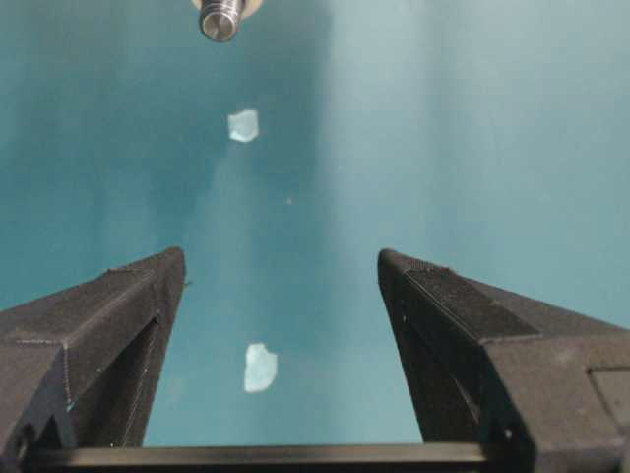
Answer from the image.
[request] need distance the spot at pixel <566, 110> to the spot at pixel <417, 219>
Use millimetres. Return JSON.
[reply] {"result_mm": 69}
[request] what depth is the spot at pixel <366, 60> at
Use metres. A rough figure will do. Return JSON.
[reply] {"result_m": 0.23}
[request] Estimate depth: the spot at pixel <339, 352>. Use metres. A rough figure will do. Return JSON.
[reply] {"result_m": 0.21}
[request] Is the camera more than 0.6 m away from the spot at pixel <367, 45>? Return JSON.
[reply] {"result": false}
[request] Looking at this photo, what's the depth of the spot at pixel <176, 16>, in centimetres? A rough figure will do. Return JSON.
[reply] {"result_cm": 23}
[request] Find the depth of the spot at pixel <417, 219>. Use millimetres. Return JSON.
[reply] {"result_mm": 216}
